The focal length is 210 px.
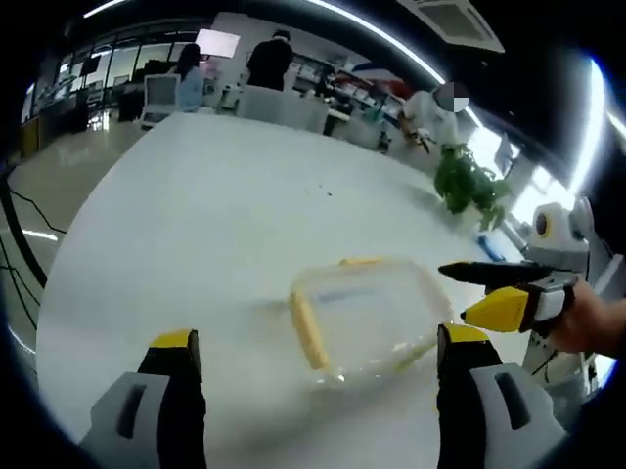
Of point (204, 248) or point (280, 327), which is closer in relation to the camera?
point (280, 327)

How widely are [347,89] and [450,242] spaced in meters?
4.859

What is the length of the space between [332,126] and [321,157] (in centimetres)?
247.8

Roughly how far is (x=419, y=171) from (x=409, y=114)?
43.9 cm

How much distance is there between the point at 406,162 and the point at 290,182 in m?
1.177

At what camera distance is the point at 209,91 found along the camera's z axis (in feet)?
9.189

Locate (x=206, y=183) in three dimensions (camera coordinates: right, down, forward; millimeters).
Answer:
(-207, -94, 335)

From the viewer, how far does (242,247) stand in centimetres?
26.0

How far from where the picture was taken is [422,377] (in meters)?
0.193

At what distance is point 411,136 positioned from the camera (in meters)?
1.231

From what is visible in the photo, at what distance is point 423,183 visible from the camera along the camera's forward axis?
102.8 cm

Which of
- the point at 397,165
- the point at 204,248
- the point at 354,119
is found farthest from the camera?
the point at 354,119

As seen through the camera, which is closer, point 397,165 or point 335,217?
point 335,217

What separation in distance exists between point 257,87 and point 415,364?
3.462ft

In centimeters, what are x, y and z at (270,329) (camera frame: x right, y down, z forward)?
(-5.0, 9.8, 19.2)

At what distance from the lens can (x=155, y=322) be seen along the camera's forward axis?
14.1cm

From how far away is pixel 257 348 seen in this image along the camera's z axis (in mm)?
172

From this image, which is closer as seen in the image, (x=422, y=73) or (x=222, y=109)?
(x=222, y=109)

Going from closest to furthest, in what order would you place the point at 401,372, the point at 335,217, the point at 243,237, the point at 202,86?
the point at 401,372 → the point at 243,237 → the point at 335,217 → the point at 202,86

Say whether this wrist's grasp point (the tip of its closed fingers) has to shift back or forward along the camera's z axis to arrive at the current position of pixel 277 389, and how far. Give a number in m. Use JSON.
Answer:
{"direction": "forward", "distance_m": 0.022}

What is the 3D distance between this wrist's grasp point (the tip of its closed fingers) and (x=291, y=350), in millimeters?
92

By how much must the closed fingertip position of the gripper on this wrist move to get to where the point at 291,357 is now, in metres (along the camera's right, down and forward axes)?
(-0.024, 0.071, 0.053)

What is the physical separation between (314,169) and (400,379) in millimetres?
518

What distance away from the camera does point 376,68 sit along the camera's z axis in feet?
12.212

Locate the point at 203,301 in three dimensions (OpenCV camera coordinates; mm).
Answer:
(-121, 71, 185)

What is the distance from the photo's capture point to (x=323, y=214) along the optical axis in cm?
39.1

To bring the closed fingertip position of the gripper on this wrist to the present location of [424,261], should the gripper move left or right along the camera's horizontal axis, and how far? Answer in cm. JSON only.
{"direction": "right", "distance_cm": 22.6}
